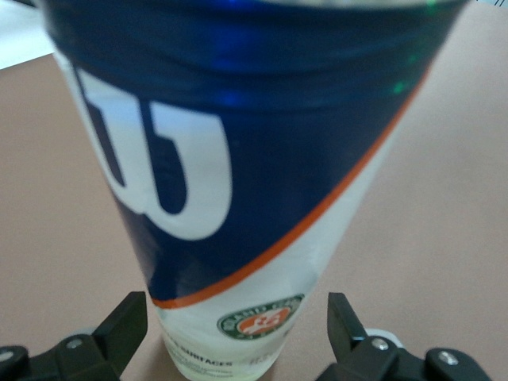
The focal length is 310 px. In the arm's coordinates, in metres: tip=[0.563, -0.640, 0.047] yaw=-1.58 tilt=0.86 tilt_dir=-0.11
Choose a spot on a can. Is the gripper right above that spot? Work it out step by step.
Can: at (238, 198)
Spot straight below the gripper: (237, 310)
Gap right in the picture ≈ -0.005 m
Gap up in the picture ≈ -0.010 m (measured in the arm's xy plane; from this camera angle, the point appears above the landing spot)
Picture right, in the arm's axes = (cos(yaw), sin(yaw)) = (cos(-1.58), sin(-1.58)) = (-0.009, -1.000)
Picture up, in the arm's axes = (-sin(yaw), cos(yaw)) = (1.000, -0.009)
Move = gap right × picture right + gap up × picture up = -0.005 × (-0.009, -1.000) + (-0.010) × (1.000, -0.009) = (-0.010, 0.005) m
Target = tip + move = (0.563, -0.640) + (-0.010, 0.005) = (0.553, -0.635) m
Distance to move = √((-0.010)² + 0.005²) = 0.011 m
Lined up (within 0.02 m)? 0.011 < 0.02, so yes
